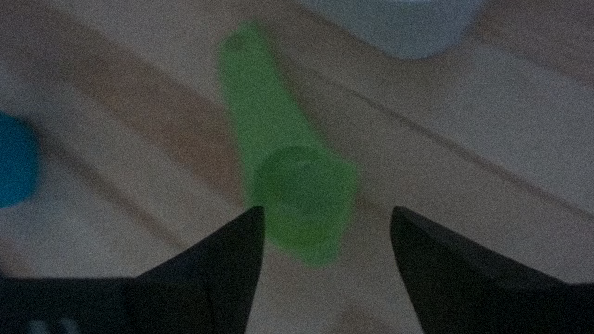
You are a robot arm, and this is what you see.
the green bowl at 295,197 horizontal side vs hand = Left
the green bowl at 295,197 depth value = 15.2 centimeters
